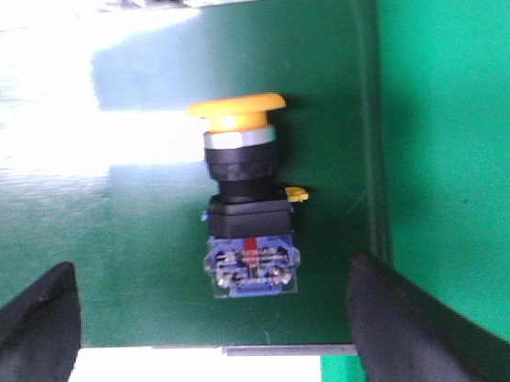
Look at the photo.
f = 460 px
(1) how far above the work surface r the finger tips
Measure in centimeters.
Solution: 15.0 centimeters
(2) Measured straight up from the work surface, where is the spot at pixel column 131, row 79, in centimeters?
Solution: 6.7 centimeters
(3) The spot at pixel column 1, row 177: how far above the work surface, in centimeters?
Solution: 6.5 centimeters
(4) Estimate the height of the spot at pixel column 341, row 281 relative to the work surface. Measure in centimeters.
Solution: 6.6 centimeters
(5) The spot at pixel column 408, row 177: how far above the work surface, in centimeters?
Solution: 0.0 centimeters
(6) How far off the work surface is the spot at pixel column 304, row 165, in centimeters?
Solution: 6.7 centimeters
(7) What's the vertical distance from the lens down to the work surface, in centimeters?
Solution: 26.3 centimeters
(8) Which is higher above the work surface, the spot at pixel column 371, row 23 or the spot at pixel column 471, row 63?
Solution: the spot at pixel column 371, row 23
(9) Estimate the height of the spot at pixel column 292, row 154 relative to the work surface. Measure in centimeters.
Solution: 6.8 centimeters
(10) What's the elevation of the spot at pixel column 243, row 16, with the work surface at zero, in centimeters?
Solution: 7.0 centimeters
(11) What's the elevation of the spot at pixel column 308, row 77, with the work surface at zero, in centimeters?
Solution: 6.9 centimeters
